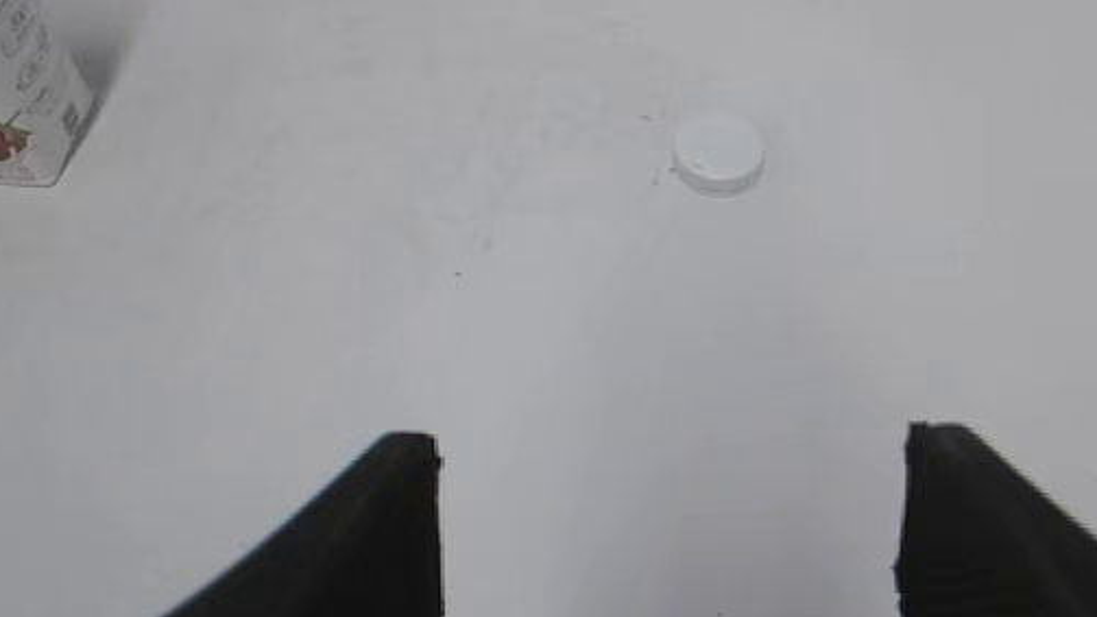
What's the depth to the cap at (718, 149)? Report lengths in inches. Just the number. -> 18.4
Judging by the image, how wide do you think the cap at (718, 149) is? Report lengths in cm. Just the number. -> 4.0
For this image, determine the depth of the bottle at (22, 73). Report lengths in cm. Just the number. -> 41.3
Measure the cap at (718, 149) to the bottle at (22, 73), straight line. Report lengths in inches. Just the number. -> 10.8
